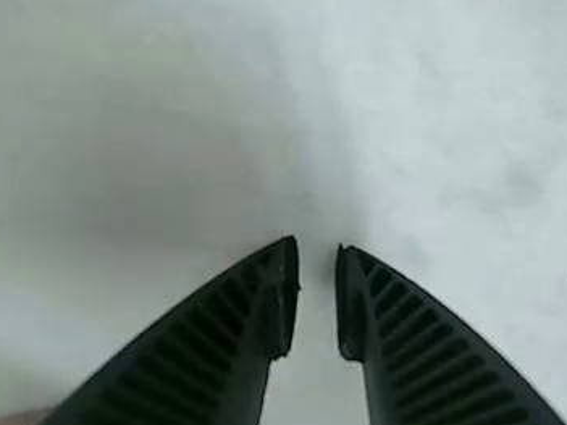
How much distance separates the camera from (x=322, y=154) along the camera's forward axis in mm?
145

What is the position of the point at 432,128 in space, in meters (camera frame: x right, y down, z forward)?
(0.029, -0.016, 0.139)

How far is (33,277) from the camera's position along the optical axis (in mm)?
166

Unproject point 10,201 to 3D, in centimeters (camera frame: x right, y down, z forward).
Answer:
(-5.6, -0.2, 15.9)

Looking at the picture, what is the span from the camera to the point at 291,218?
0.497ft

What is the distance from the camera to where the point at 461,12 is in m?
0.129

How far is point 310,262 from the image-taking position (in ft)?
0.509

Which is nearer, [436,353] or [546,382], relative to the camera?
[436,353]

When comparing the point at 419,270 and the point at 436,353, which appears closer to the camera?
the point at 436,353

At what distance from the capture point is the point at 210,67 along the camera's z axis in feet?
0.459

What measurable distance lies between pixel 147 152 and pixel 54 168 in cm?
2.0

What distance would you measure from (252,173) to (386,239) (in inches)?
1.22

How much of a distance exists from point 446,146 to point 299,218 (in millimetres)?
34

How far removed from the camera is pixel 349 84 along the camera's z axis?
0.138m

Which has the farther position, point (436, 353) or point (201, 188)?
point (201, 188)

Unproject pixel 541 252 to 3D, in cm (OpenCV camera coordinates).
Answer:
(5.4, 0.9, 14.8)

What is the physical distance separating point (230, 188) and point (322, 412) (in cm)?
6.0

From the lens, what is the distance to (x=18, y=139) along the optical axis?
152mm

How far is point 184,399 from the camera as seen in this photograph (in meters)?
0.098
